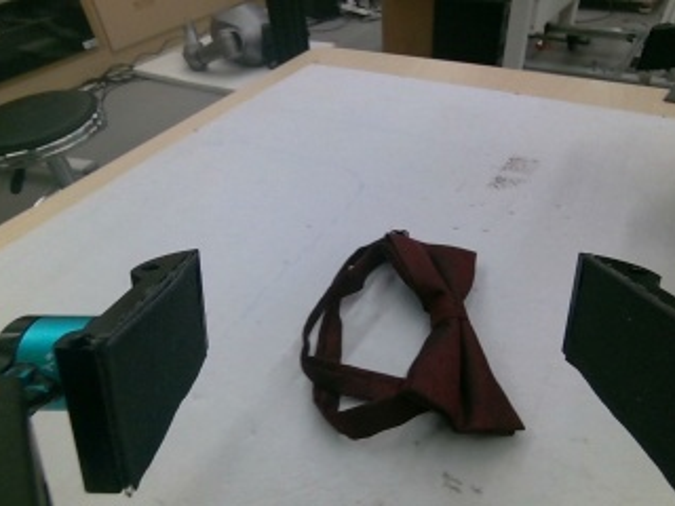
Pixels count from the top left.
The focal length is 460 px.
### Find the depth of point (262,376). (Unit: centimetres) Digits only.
23.3

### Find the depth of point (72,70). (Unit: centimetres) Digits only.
246.2

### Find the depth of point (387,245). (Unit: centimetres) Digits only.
26.3

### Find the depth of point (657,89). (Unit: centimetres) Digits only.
45.3

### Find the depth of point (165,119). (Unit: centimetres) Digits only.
207.3

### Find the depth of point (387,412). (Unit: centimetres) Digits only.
19.4

